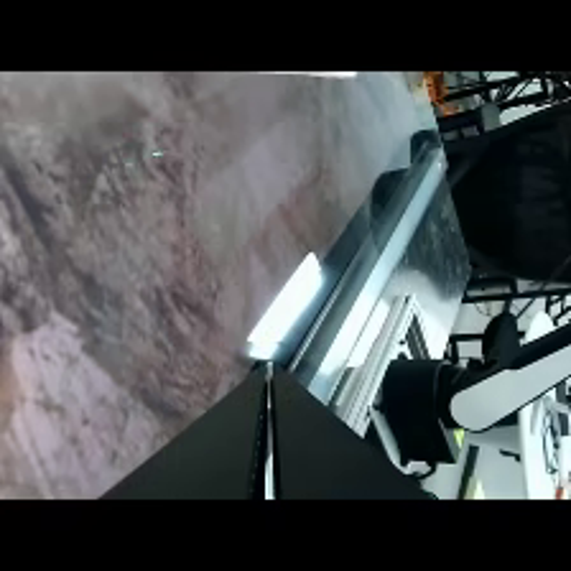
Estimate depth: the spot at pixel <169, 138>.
0.518 m.
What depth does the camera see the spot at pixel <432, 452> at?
0.799 m.
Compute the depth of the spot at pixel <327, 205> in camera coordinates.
0.761 m.
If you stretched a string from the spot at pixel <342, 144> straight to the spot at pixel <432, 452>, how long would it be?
0.421 m.
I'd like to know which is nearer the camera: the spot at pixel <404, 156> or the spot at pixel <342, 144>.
The spot at pixel <342, 144>.
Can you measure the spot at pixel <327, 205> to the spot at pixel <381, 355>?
0.219 m.
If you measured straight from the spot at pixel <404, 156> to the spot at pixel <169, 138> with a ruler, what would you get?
0.567 m.
